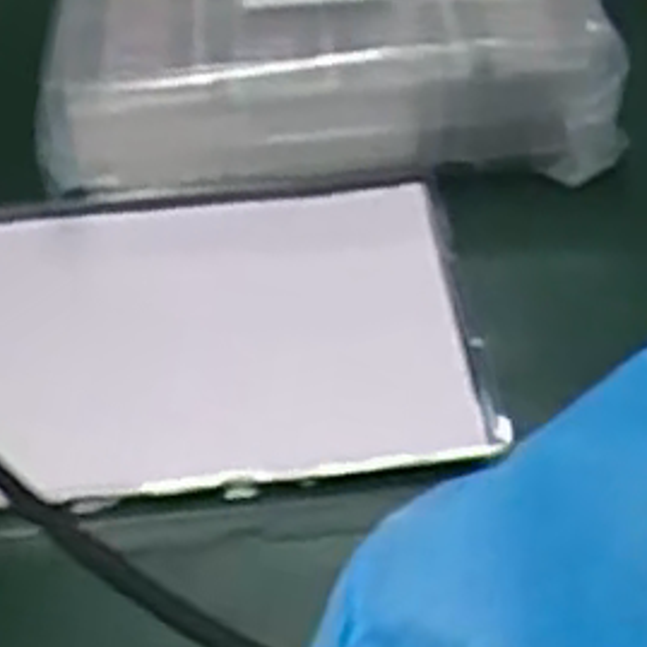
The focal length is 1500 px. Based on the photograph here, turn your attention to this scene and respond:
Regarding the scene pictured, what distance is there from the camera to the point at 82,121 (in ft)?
1.875

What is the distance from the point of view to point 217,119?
0.568 m

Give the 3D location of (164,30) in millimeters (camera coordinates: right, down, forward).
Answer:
(-67, -123, 627)

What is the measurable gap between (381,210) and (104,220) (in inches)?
4.12

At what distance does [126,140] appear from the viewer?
0.574 metres

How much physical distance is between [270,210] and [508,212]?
0.097 meters

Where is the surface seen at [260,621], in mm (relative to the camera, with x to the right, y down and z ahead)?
(-19, 93, 472)

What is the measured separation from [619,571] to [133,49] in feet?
1.150

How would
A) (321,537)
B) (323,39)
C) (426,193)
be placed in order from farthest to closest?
(323,39)
(426,193)
(321,537)

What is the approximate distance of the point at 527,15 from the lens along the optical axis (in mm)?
599

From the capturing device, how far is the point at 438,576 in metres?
0.320

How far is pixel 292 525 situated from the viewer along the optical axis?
1.499 ft

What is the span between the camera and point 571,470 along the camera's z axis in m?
0.340

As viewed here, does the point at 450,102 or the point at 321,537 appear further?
the point at 450,102

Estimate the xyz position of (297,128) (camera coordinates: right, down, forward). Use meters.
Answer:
(-0.010, -0.074, 0.570)

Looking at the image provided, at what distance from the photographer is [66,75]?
565 mm

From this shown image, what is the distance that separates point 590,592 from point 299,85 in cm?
28.4

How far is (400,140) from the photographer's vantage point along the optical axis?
0.577 m

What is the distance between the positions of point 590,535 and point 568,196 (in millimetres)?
276

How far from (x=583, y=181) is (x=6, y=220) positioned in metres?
0.223

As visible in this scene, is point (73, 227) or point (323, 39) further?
point (323, 39)

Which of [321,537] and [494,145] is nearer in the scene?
[321,537]

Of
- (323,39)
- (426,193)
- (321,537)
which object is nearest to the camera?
(321,537)
